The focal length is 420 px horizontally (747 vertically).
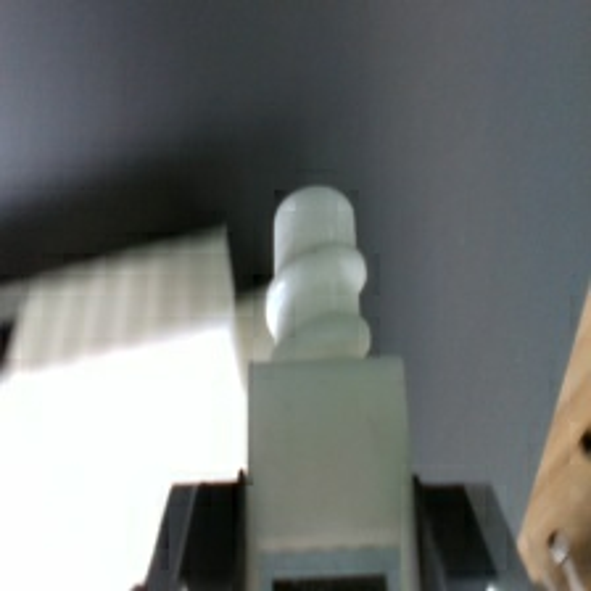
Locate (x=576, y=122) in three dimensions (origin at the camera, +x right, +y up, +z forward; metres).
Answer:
(0.117, 0.040, 0.177)

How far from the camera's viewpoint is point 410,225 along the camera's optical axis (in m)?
0.176

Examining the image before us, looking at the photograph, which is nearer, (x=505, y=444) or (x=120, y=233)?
(x=120, y=233)

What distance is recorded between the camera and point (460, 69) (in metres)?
0.156

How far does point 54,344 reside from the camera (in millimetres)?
141

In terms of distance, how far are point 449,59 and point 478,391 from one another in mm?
117

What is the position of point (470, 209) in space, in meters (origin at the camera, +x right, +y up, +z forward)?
(0.074, 0.020, 0.181)

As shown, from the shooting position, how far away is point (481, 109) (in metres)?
0.164

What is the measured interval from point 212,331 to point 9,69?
7.4cm

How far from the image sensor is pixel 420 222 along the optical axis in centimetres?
17.7

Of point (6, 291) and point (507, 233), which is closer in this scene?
point (6, 291)

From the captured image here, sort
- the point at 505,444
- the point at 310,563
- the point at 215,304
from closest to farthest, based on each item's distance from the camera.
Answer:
the point at 310,563
the point at 215,304
the point at 505,444

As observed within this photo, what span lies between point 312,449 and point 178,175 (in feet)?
0.307

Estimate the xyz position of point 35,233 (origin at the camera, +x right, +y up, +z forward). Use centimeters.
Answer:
(-9.0, 1.1, 14.3)

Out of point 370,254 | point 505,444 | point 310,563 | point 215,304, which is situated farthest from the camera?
point 505,444

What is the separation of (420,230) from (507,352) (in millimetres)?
80

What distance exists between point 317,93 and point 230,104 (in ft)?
0.100

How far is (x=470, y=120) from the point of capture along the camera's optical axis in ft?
0.540

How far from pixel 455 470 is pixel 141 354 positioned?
19.0 centimetres

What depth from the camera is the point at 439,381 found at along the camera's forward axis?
21.7 centimetres

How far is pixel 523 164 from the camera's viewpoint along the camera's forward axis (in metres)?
0.178

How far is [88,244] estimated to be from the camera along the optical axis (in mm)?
149

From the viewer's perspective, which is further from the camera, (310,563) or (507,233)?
(507,233)
